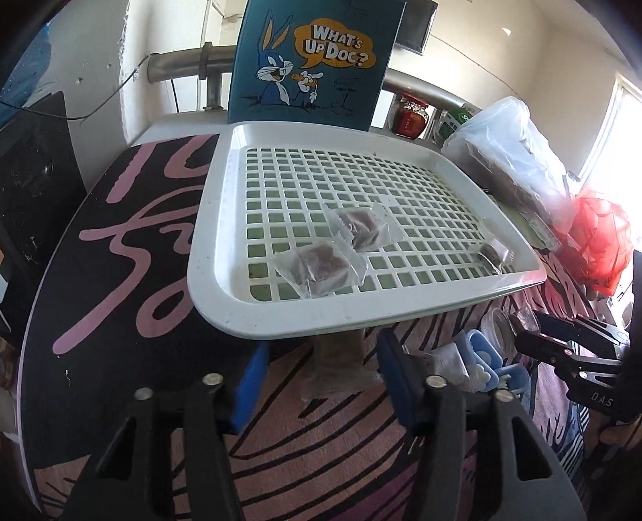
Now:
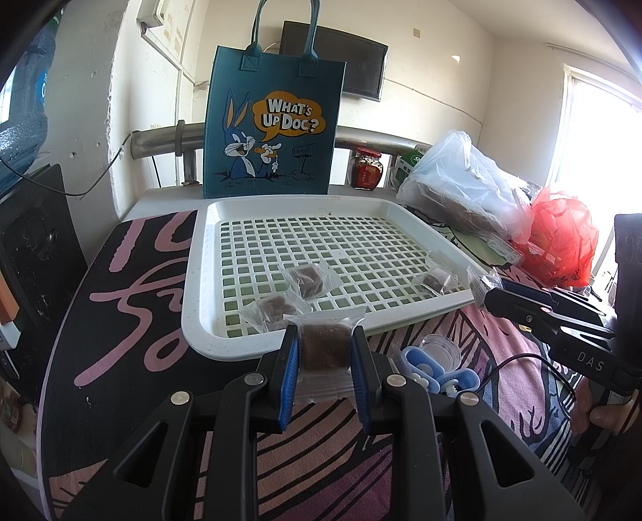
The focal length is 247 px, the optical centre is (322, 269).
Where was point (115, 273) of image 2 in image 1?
[112, 205]
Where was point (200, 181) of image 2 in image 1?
[224, 106]
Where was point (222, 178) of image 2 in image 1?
[251, 102]
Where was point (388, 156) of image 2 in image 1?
[433, 109]
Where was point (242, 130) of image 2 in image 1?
[279, 53]
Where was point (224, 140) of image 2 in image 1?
[258, 62]
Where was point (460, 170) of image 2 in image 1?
[512, 139]
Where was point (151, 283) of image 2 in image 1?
[153, 217]
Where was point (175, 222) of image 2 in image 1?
[192, 145]
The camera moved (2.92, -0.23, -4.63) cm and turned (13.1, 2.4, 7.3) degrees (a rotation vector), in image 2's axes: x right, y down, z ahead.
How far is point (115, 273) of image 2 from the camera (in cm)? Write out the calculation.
Same point in image 1: (112, 205)
Lens distortion: too large to triangulate
Depth ≈ 20.4 cm
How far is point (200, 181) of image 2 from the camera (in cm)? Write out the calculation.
Same point in image 1: (224, 106)
Lens distortion: too large to triangulate
Depth ≈ 47.0 cm
